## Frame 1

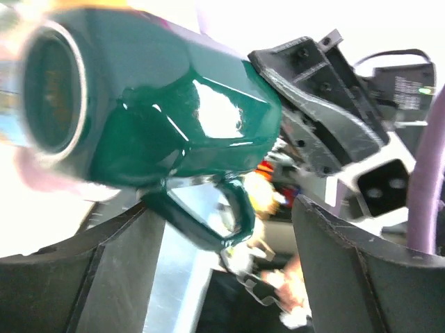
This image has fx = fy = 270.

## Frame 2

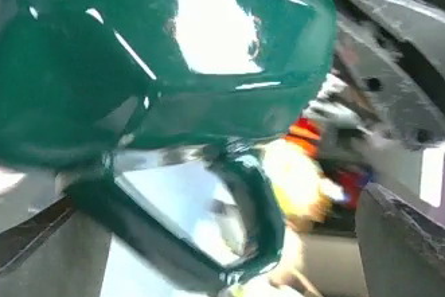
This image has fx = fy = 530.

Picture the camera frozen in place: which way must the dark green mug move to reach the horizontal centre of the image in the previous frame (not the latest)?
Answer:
right
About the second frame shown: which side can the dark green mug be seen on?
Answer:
left
